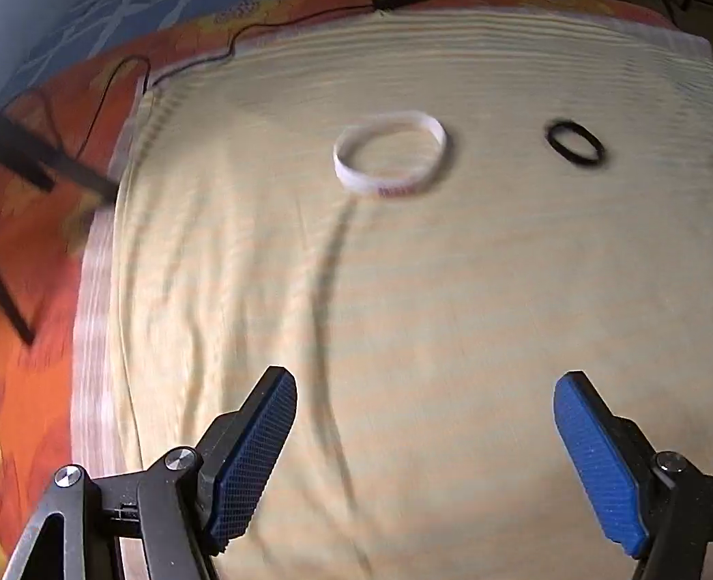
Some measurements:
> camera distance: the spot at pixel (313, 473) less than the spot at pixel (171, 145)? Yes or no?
Yes
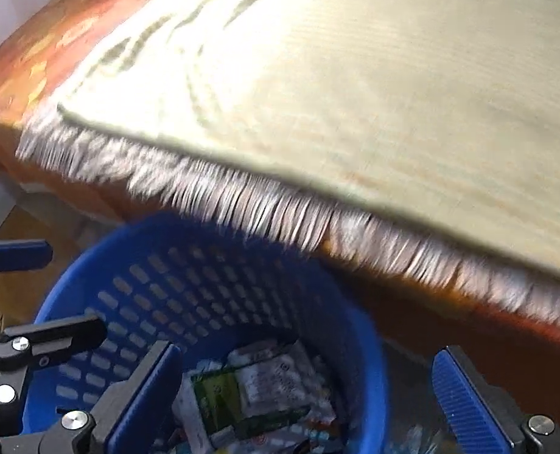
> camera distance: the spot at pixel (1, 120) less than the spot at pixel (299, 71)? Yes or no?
No
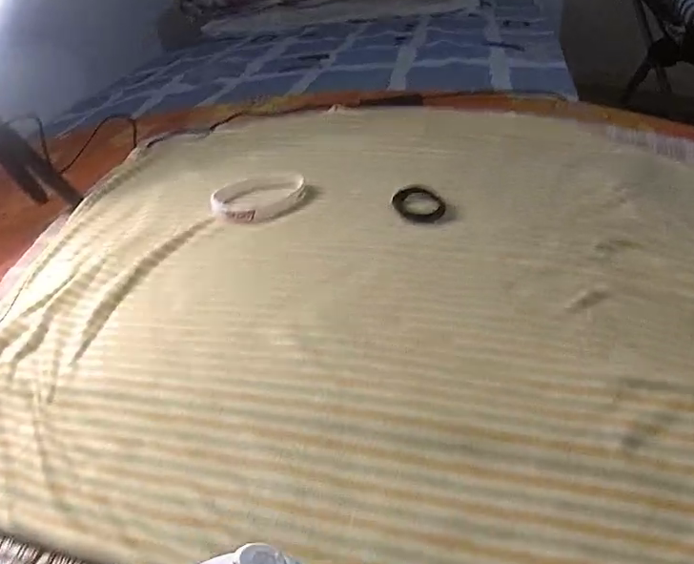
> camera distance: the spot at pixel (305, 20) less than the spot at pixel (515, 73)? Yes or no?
No
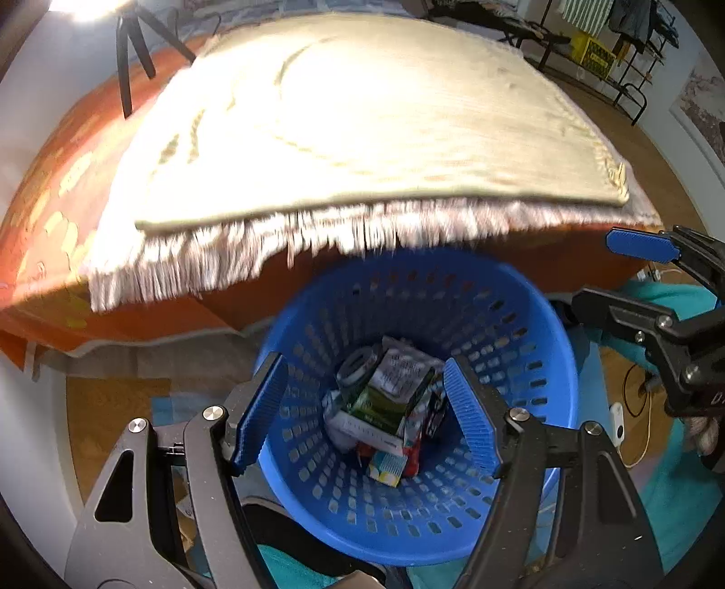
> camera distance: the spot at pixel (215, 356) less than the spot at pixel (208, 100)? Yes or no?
No
